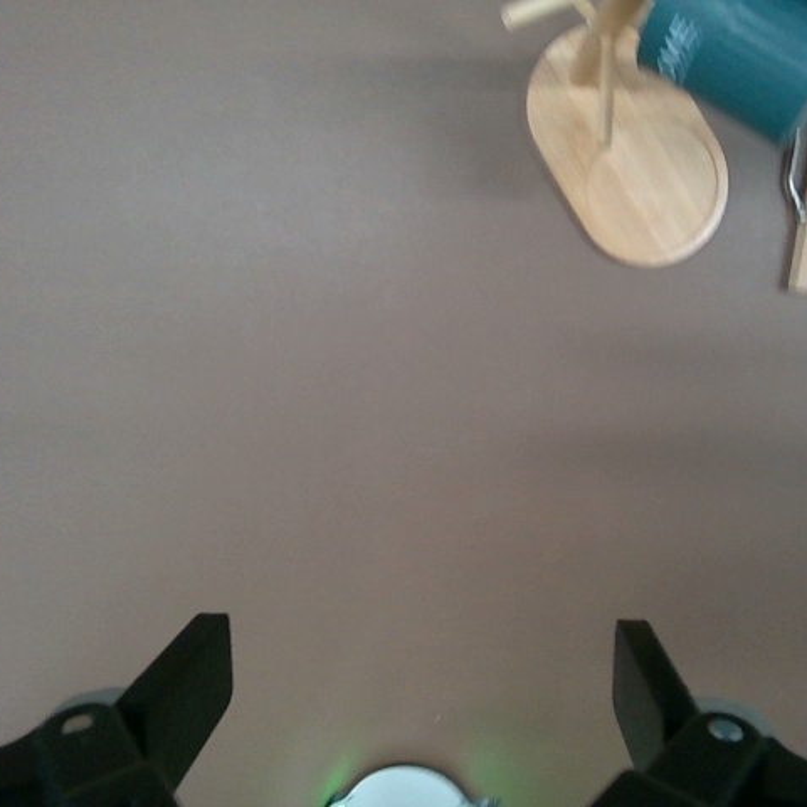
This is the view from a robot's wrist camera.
The approach depth from the fingertips to the cup @ (754, 59) is about 0.183m.
Measured left/right from the fingertips, the cup @ (754, 59) sits 0.157m right.
The up/down offset of the cup @ (754, 59) from the tool axis, in the gripper's own frame, is 0.225m up.
